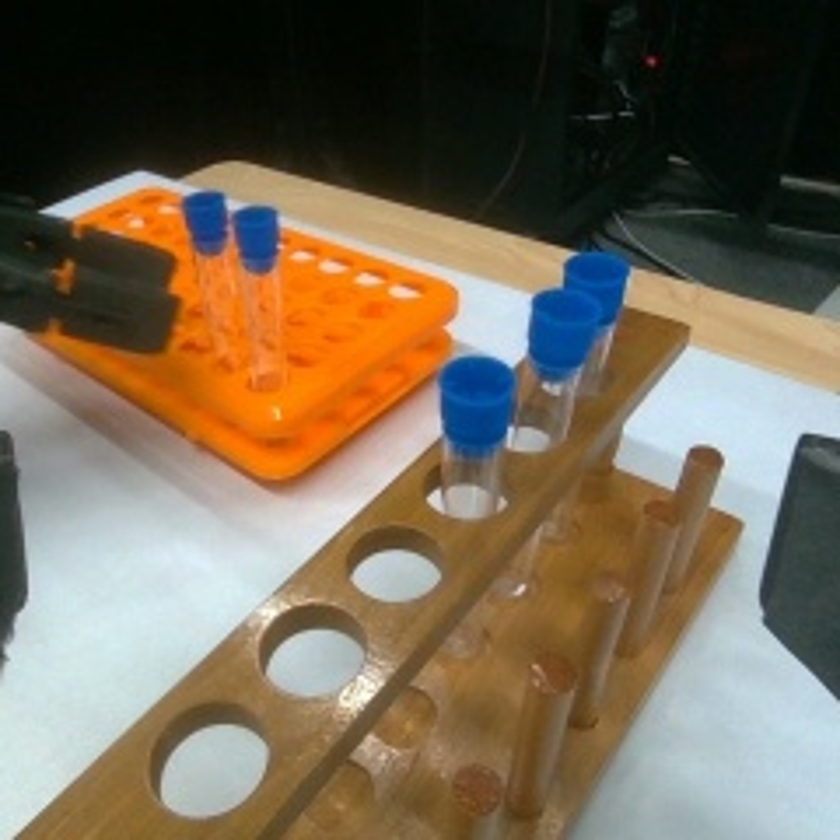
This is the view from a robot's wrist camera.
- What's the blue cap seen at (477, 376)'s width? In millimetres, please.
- about 14 millimetres
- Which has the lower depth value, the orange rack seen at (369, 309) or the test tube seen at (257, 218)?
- the test tube
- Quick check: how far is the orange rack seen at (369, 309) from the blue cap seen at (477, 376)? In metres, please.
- about 0.18 metres
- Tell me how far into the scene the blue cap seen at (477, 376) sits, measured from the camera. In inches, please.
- about 7 inches
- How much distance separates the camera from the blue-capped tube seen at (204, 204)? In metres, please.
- about 0.28 metres
